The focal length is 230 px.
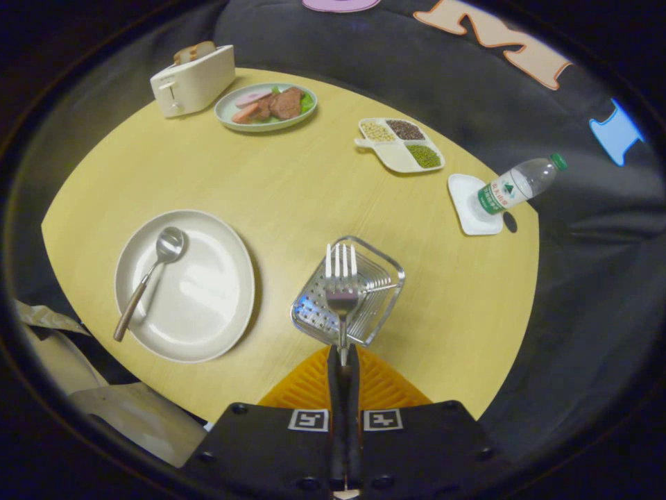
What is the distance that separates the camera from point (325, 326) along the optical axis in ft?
0.844

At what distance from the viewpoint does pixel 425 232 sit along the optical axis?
333 mm

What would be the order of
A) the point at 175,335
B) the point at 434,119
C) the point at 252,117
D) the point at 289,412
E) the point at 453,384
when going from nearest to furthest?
the point at 289,412 → the point at 175,335 → the point at 453,384 → the point at 252,117 → the point at 434,119

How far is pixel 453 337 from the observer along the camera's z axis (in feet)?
0.949

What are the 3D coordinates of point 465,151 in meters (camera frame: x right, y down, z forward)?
(0.309, -0.277, 0.428)

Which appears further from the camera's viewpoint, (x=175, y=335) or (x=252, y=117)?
(x=252, y=117)

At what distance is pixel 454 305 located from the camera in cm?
30.4

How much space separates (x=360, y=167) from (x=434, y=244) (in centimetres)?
18.8

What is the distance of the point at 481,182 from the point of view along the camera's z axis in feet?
1.261

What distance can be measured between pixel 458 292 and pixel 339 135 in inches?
14.72

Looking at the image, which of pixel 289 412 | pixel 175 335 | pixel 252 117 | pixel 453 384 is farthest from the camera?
pixel 252 117

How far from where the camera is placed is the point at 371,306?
0.919ft

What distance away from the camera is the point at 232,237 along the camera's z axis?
0.855ft

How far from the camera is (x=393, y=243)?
32.0 centimetres

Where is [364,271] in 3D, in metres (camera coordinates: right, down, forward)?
(0.040, 0.031, 0.288)

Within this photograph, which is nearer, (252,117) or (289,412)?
(289,412)

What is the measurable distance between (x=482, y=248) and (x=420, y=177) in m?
0.183

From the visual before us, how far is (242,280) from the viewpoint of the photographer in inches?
10.26

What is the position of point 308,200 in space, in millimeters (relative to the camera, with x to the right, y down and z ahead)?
(-36, -82, 322)

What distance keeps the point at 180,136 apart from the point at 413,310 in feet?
1.860

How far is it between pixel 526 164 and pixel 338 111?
1.235 feet

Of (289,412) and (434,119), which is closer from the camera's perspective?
(289,412)

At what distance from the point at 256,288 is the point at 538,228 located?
2.098 feet
